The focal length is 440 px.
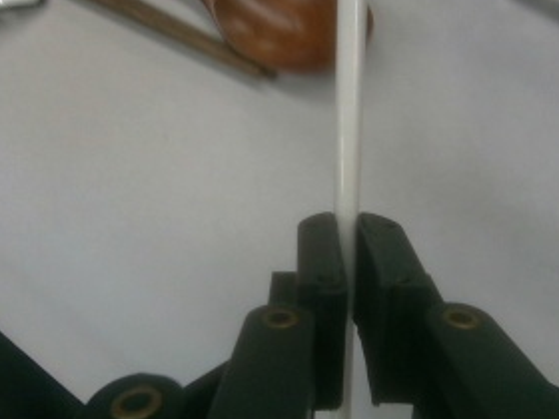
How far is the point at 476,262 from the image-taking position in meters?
0.149

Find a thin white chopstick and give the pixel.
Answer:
(350,98)

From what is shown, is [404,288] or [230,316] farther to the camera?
[230,316]

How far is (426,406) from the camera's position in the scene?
0.212ft

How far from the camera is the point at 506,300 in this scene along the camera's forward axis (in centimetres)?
14.5

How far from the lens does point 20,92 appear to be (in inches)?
7.75

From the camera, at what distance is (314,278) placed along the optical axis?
0.251 ft

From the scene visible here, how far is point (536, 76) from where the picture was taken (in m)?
0.152

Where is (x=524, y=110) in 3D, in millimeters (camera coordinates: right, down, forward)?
(89, -36, 152)

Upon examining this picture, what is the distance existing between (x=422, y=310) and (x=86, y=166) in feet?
0.520

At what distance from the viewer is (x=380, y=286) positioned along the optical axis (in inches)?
2.90

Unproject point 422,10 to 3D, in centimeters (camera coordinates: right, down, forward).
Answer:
(5.5, -7.6, 16.4)

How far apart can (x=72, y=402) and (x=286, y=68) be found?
0.154 m

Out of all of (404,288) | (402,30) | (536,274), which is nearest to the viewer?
(404,288)

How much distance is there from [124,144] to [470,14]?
0.145 meters

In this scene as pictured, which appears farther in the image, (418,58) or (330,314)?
(418,58)

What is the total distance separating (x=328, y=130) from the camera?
0.166m

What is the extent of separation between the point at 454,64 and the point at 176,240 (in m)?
0.126
